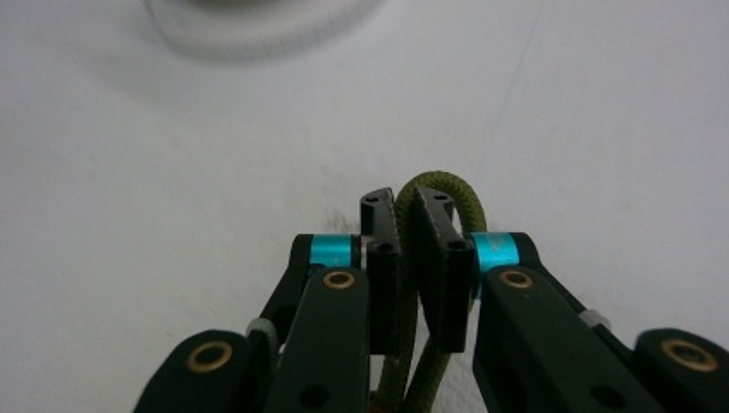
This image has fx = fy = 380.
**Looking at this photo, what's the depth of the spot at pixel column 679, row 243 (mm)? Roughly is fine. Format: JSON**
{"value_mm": 135}

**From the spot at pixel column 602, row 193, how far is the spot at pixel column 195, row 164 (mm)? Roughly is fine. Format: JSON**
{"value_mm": 182}

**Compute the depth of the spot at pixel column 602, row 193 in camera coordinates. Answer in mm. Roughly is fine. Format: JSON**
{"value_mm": 148}

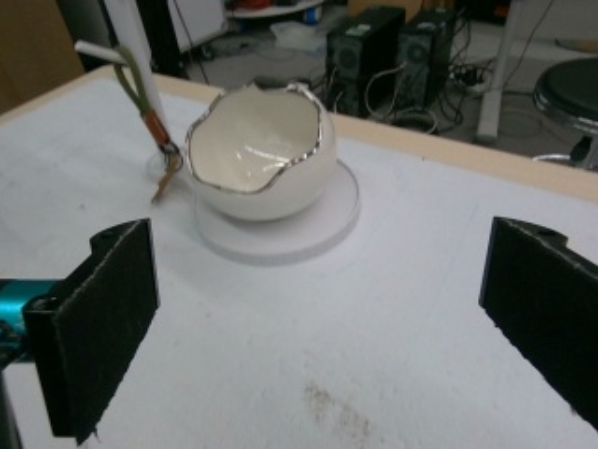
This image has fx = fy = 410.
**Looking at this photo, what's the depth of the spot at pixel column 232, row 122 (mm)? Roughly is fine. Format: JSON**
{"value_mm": 384}

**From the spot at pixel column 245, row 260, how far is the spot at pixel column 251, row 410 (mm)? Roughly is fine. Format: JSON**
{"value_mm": 129}

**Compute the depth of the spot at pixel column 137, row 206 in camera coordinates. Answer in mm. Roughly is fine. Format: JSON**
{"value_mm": 427}

